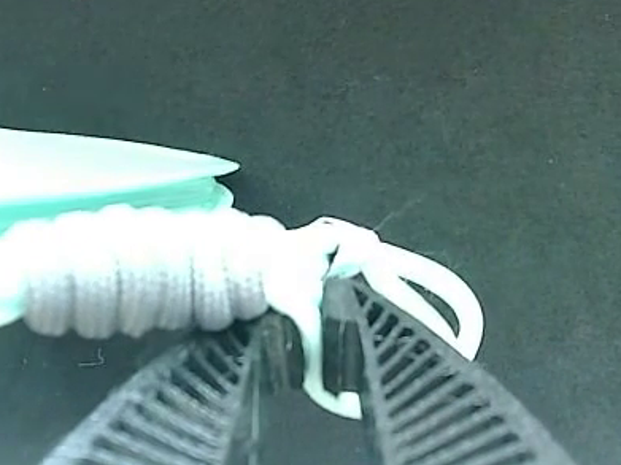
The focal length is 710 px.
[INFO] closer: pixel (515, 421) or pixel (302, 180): Pixel (515, 421).
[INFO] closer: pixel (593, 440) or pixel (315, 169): Pixel (593, 440).
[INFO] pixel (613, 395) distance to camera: 23.1 cm.
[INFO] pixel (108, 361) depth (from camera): 27.1 cm.
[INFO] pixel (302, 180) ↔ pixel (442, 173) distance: 5.3 cm.
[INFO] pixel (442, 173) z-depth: 26.1 cm.
